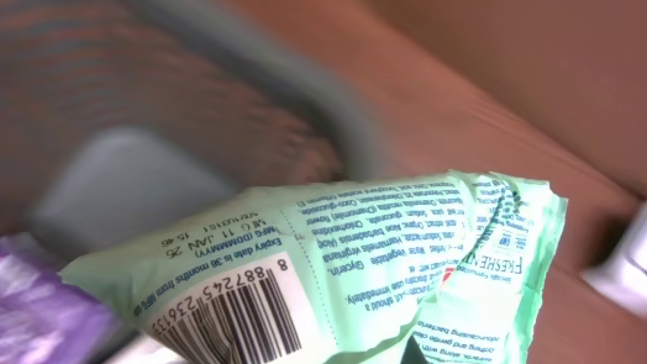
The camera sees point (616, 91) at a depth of 514 millimeters.
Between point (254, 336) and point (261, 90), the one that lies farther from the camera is point (261, 90).
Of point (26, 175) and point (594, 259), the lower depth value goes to point (26, 175).
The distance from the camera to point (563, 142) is 612 millimeters.
